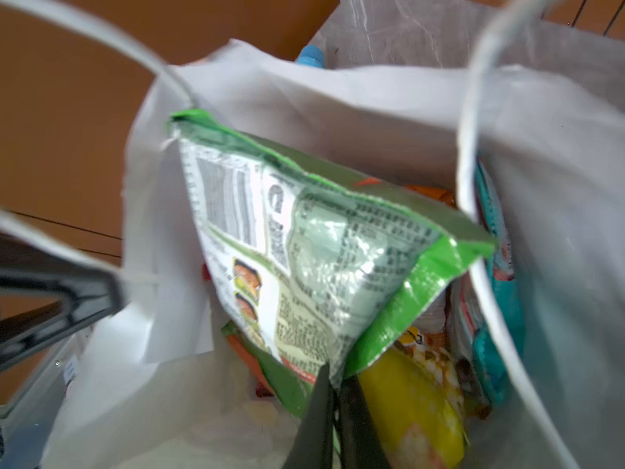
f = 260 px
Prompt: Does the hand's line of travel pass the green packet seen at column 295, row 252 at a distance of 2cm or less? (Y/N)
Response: N

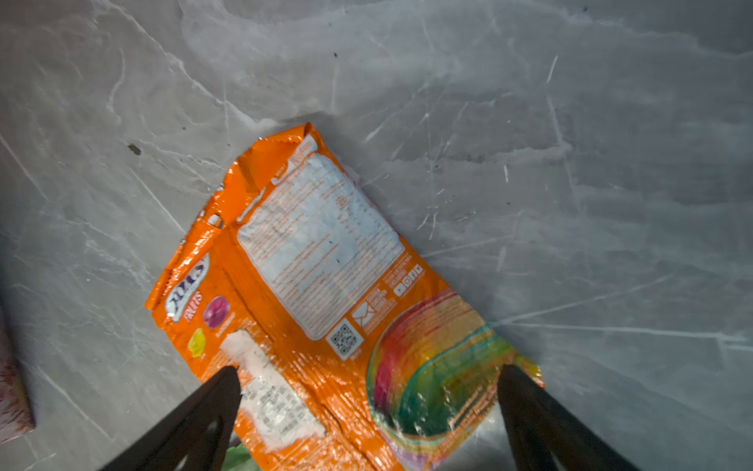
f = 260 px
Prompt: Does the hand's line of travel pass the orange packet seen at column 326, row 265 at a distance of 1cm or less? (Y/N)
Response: N

